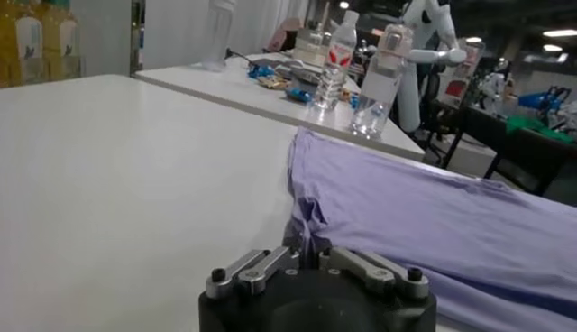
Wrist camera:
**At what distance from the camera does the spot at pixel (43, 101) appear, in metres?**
~0.345 metres

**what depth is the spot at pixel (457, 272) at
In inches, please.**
~10.4 inches

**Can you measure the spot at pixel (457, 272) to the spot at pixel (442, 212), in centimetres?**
~10.5 centimetres

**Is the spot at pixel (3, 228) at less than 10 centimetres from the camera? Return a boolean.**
False

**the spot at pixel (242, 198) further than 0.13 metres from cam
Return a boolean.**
True

